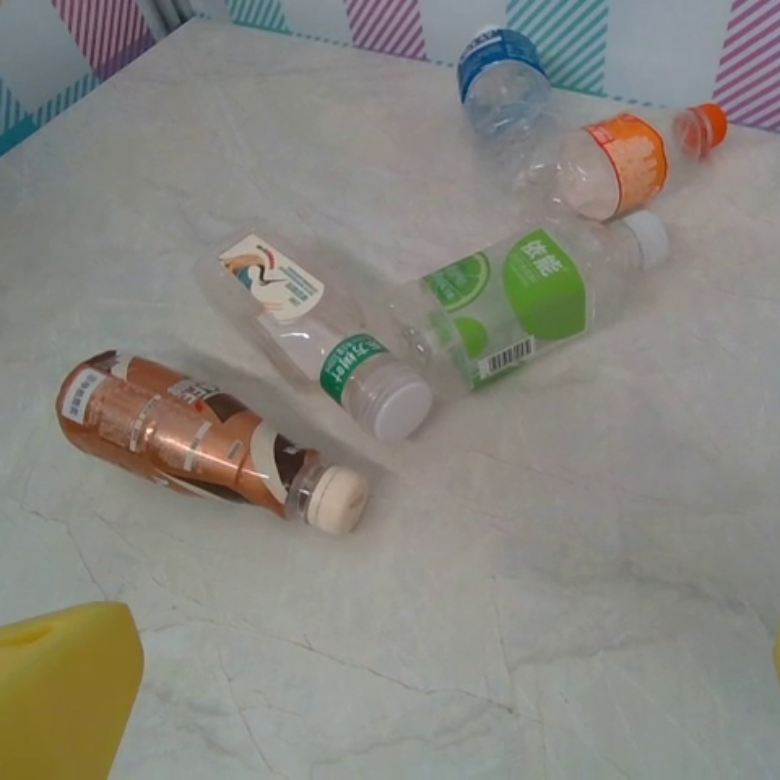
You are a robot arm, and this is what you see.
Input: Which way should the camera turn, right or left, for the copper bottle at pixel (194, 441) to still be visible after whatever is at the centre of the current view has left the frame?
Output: left
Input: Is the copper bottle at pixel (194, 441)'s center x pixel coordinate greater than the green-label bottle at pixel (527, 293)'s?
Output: no
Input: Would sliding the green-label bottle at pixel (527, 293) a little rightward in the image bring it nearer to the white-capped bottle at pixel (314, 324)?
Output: no
